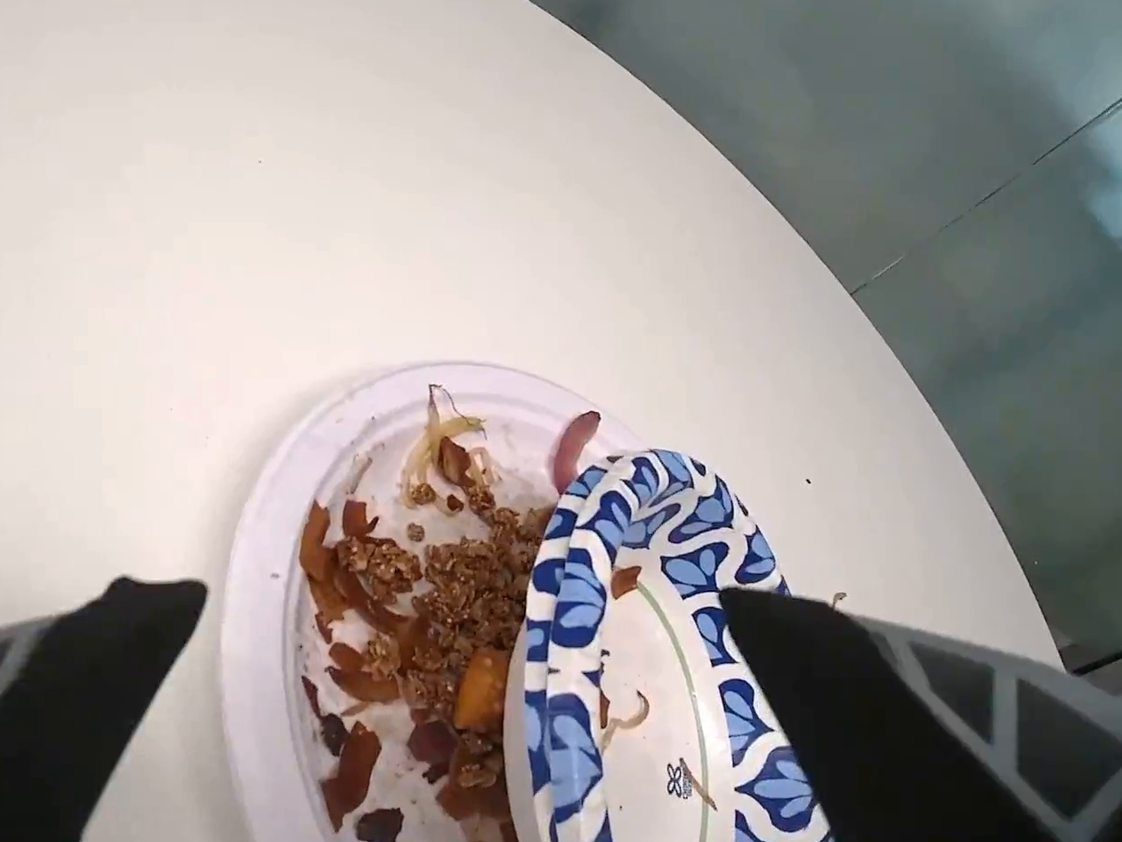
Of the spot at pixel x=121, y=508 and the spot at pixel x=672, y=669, the spot at pixel x=121, y=508 is lower.
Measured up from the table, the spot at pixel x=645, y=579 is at 37 millimetres.
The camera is 220 millimetres above the table.
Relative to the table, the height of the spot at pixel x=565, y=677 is 82 millimetres.
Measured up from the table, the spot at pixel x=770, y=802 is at 27 millimetres.
